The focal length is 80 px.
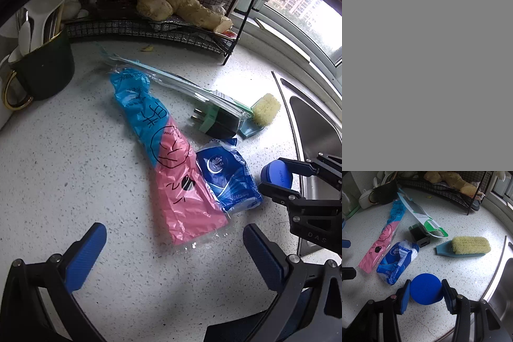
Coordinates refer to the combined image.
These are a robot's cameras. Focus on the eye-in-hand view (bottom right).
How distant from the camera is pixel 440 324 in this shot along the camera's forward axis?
0.369ft

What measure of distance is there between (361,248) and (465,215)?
13.50 inches

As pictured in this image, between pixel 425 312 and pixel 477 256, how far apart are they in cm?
16.9

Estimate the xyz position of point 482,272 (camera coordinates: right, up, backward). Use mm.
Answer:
(127, -35, -149)

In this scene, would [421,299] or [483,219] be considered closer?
[421,299]

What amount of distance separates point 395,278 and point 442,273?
0.290ft

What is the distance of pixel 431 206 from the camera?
22.9cm

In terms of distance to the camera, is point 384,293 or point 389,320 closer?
point 389,320

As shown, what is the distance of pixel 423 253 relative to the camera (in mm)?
168

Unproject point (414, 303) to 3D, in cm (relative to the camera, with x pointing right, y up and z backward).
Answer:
(-2.6, -9.0, -13.2)

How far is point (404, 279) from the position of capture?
5.87 inches

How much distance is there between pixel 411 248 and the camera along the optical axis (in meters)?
0.146

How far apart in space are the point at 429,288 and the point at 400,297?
0.040 meters

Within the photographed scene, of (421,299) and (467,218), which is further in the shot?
(467,218)

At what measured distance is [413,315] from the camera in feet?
0.398

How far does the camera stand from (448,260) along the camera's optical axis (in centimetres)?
16.1

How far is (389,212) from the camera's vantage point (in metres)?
0.233
